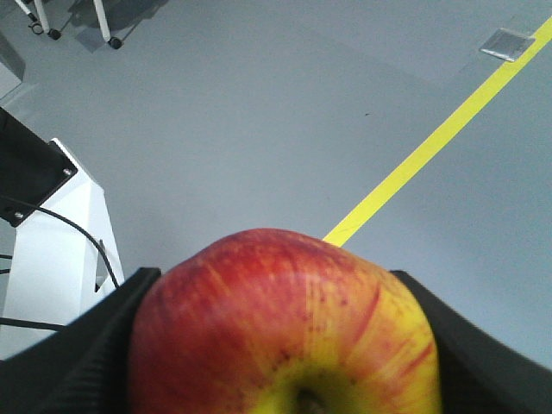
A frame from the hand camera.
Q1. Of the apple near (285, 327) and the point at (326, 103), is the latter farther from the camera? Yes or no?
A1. Yes.

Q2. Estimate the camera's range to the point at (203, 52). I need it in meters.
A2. The depth is 1.883m.

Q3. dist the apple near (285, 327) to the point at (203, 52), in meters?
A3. It comes to 1.936m.

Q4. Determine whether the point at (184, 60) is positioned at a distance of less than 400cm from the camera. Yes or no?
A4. Yes.

